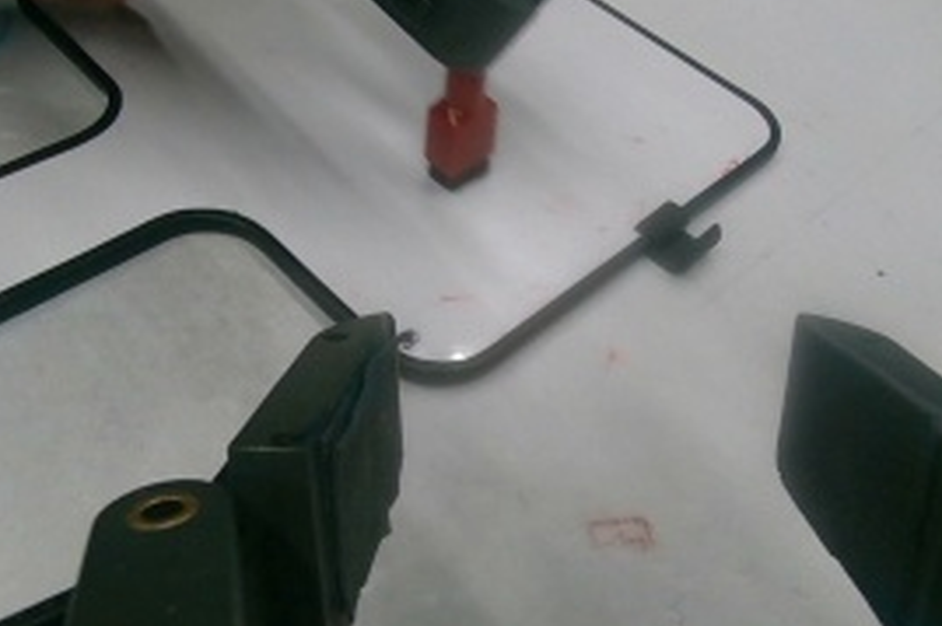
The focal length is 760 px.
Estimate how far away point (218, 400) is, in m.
0.165
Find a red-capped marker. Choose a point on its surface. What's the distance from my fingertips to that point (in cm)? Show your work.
Where the fingertips would meet: pixel (591, 393), depth ≈ 11.2 cm
Red-capped marker: pixel (463, 113), depth ≈ 19.0 cm
Forward = object depth - fingertip depth = 19.0 - 11.2 = 7.8 cm
Right of the fingertips ≈ -2.6 cm
Down from the fingertips ≈ -6.5 cm
Distance = sqrt(forward^2 + right^2 + down^2) = sqrt(7.8^2 + (-2.6)^2 + (-6.5)^2) = 10.5 cm
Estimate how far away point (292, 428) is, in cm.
7.4
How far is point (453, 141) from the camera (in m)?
0.194
